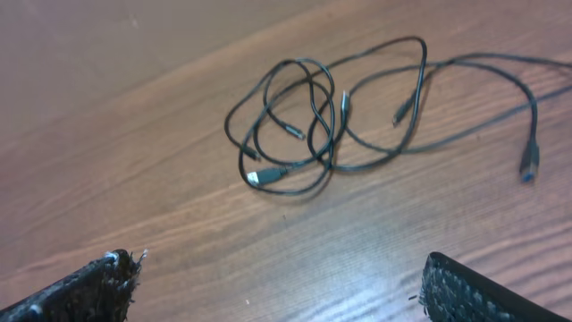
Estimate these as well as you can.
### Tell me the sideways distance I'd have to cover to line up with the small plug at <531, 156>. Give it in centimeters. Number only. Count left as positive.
-23

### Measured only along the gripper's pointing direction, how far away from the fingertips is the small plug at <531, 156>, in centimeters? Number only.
17

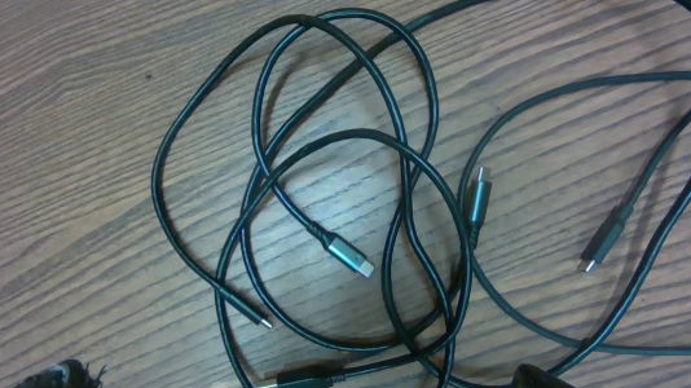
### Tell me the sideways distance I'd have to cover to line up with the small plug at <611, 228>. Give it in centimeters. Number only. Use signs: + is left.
-16

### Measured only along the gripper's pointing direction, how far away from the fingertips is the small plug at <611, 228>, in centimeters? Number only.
13

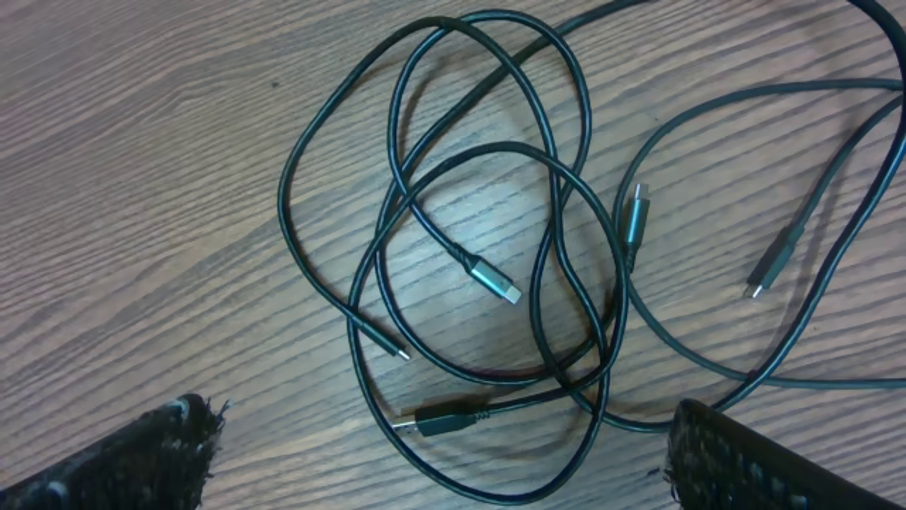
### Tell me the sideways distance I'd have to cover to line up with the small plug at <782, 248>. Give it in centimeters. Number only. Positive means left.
-16

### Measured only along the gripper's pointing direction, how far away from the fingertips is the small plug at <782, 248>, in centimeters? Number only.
13

